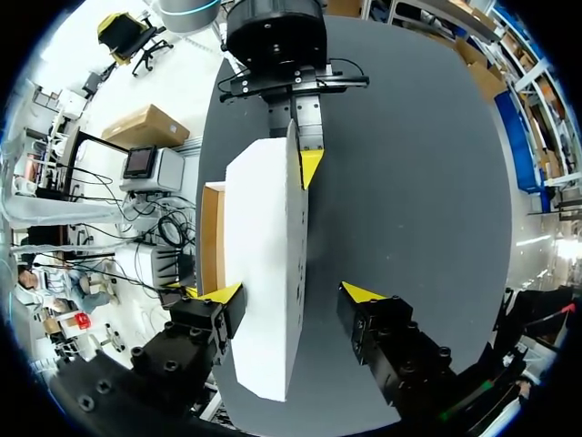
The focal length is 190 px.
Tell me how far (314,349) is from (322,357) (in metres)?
0.025

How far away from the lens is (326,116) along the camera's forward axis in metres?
0.281

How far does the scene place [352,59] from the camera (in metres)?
0.281

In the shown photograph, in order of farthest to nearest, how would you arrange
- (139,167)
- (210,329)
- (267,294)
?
1. (139,167)
2. (267,294)
3. (210,329)

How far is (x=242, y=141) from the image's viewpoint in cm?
29.4

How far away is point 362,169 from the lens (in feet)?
0.895

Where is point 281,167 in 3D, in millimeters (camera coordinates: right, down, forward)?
(-7, -31, 113)

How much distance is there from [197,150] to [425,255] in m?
1.286

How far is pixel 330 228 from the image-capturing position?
0.274 meters

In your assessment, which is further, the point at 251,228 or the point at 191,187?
the point at 191,187

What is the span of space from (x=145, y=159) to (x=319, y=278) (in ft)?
3.556

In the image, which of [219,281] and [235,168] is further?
[219,281]

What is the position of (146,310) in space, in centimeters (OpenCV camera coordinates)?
(-126.2, 79.1, 115.3)

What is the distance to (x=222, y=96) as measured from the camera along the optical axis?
0.485ft

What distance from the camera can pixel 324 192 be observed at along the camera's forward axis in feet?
0.910

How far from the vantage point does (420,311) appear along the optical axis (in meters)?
0.251

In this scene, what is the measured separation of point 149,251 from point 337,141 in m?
1.040

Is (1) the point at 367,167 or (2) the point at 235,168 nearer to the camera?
(2) the point at 235,168

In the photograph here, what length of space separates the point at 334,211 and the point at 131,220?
109.9 cm

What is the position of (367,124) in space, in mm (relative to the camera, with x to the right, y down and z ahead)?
(124, -157, 274)

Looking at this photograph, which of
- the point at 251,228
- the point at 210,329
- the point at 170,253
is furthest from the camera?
the point at 170,253

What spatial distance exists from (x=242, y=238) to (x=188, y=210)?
41.78 inches

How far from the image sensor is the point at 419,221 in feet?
0.851
